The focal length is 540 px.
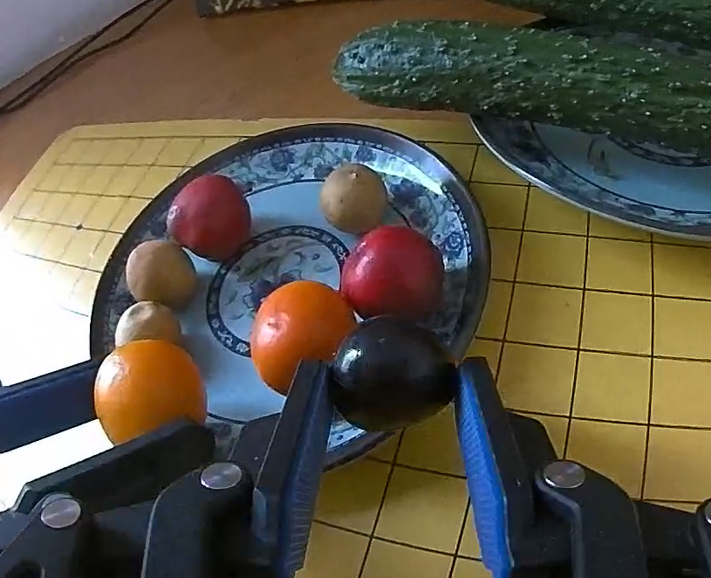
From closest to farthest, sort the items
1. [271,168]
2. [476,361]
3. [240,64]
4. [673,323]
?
[476,361] < [673,323] < [271,168] < [240,64]

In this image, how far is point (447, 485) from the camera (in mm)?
141

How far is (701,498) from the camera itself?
117 mm

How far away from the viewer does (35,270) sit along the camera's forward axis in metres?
0.241

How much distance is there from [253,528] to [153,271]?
0.126m

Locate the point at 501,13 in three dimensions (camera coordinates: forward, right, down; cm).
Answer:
(27.8, 8.5, -16.2)

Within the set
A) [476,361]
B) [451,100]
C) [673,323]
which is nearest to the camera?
[476,361]

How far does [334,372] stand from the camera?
11.9 cm

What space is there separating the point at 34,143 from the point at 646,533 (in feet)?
1.355

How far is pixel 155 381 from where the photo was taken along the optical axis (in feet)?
0.446

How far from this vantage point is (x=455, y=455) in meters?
0.146

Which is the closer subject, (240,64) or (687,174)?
(687,174)

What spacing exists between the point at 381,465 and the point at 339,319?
4.4 centimetres

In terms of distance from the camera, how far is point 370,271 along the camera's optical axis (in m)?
0.149

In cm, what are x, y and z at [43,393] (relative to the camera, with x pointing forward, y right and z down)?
(13.5, -9.1, 3.2)

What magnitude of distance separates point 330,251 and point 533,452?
0.121 m

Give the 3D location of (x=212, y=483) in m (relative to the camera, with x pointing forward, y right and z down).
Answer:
(0.081, -0.023, 0.032)

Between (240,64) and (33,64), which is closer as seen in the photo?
(240,64)

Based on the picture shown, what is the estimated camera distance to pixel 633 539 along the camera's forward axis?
6.3 centimetres

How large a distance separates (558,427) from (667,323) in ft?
0.164

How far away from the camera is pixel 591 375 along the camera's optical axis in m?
0.147

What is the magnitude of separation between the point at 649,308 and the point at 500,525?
11.1cm

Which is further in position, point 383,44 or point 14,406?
point 383,44
